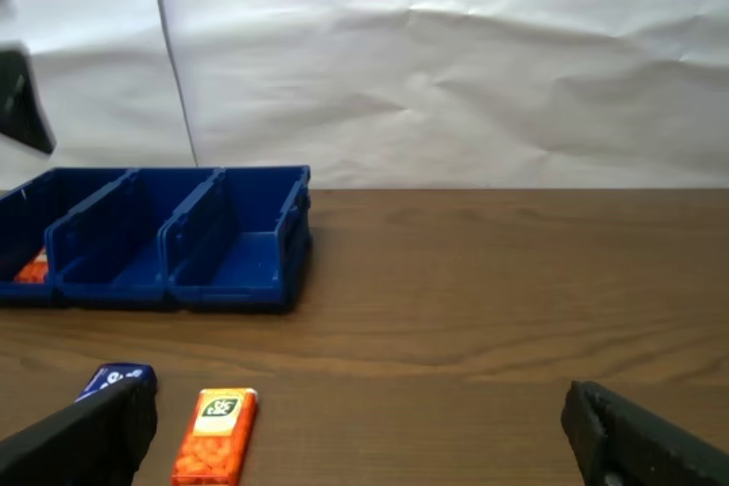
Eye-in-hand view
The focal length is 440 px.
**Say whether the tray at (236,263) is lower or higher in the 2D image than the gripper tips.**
higher

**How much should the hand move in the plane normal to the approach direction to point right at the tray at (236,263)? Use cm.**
left by 13.6 and down by 15.5

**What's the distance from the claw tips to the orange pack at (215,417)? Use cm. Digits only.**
21.3

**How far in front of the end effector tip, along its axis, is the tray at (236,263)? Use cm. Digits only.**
31.4

